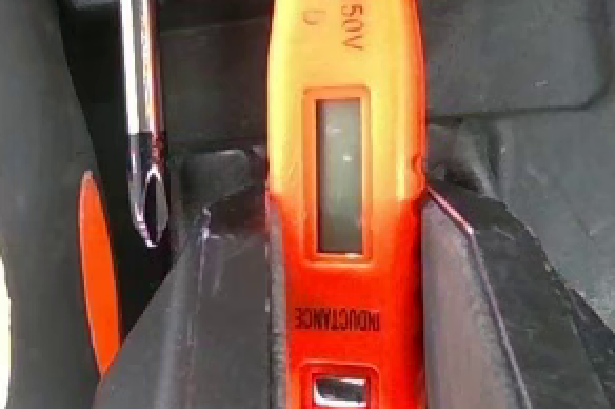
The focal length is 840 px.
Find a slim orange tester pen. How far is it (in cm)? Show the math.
Position in the image: (329, 57)
Edges: (266, 123), (426, 123)
Apparent size = 426 - 266 = 160 px
True size ≈ 1.8 cm
Depth = focal length * true size / apparent size = 840 * 1.8 / 160 = 9.4 cm
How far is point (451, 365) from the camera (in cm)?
7.7
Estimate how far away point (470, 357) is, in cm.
7.1
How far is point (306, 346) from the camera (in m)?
0.09
